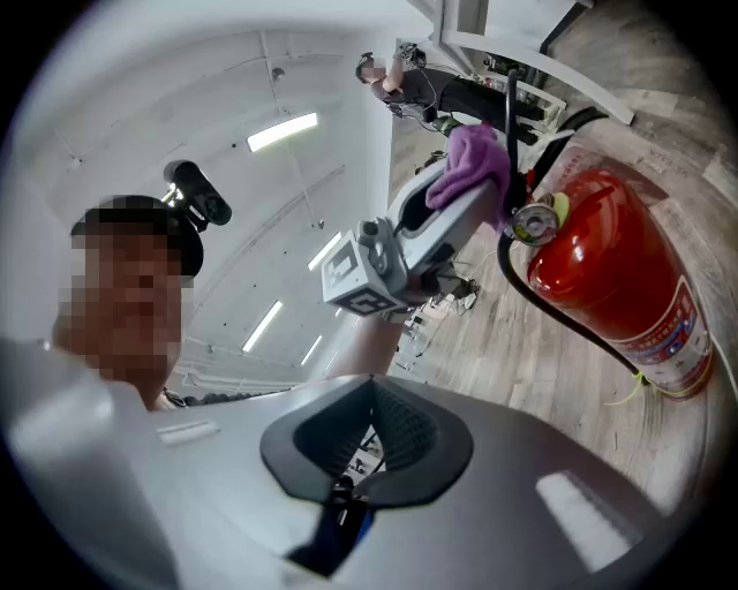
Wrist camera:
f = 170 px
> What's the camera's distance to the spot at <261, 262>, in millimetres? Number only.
3182
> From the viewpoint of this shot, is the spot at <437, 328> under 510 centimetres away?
yes
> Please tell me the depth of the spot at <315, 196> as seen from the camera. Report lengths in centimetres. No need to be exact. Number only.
351
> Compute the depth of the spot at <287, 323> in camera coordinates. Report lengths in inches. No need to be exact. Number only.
194
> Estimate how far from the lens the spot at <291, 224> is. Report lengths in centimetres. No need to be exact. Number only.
341
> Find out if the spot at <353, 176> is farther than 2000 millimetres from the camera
yes
